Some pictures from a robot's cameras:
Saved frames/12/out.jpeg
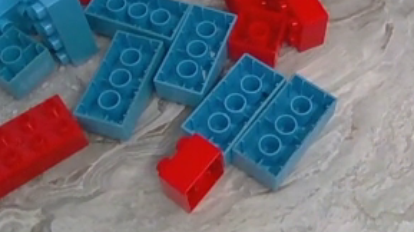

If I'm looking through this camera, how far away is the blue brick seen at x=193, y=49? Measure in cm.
36.2 centimetres
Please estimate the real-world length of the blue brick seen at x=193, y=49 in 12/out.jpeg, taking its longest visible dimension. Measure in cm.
6.8 centimetres
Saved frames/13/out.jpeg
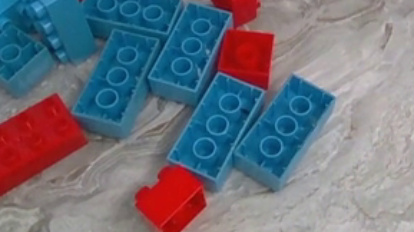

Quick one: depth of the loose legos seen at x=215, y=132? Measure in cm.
32.9 centimetres
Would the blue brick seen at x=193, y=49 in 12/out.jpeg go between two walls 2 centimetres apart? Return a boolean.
false
